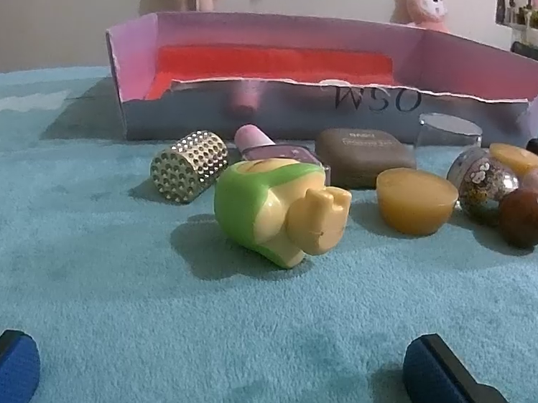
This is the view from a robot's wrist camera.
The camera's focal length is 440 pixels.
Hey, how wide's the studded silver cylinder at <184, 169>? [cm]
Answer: Approx. 2.4 cm
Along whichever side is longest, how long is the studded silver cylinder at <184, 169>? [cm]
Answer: Approx. 3.8 cm
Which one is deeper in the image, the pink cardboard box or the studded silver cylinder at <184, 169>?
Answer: The pink cardboard box
